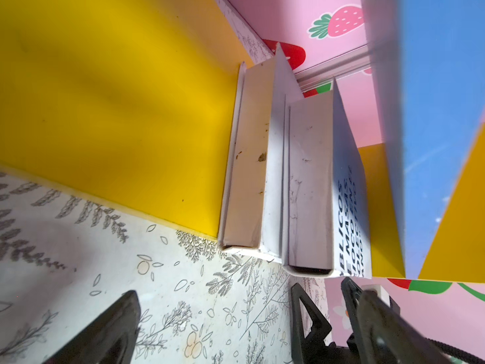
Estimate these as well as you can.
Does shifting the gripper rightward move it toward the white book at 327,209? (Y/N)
Y
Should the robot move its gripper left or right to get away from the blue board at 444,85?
left
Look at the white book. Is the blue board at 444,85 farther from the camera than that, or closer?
closer
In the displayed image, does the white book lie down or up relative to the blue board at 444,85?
down
